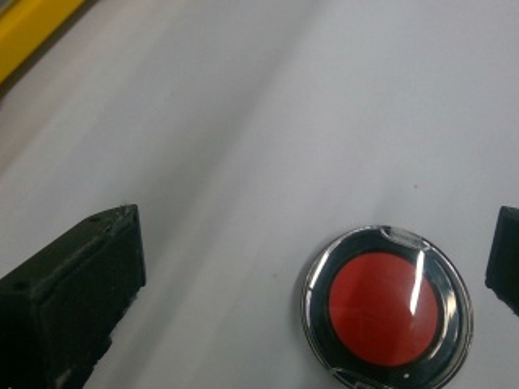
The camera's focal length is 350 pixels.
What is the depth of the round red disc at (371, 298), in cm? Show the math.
Actual size ≈ 4.0 cm
Edges: (342, 269), (423, 350)
Apparent size = sqrt((423 - 342)^2 + (350 - 269)^2) = 115 px
Depth = focal length * actual size / apparent size = 350 * 4.0 / 115 = 12.2 cm
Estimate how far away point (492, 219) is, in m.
0.152
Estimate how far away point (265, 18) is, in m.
0.201
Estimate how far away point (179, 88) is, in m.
0.181
